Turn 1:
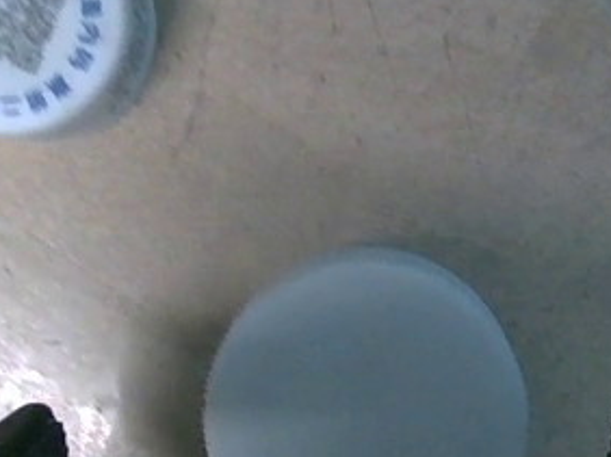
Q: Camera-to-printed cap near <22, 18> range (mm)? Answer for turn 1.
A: Around 102 millimetres.
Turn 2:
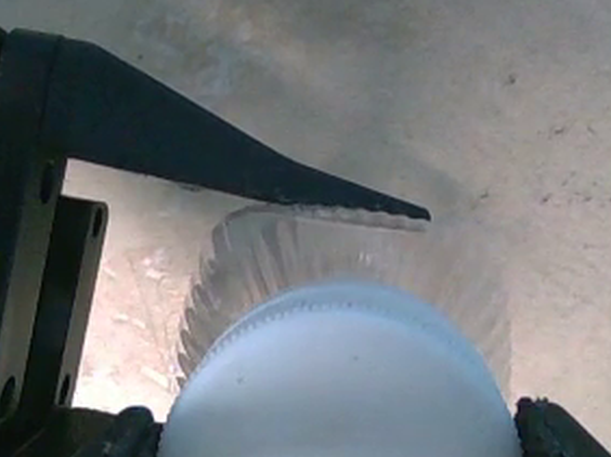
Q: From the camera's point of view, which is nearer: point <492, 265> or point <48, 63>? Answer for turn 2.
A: Point <48, 63>.
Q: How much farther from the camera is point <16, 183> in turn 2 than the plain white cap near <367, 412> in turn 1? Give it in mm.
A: 42 millimetres.
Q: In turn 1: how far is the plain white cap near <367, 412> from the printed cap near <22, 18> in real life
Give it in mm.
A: Around 64 millimetres.
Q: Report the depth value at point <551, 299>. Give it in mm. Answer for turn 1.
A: Around 112 millimetres.
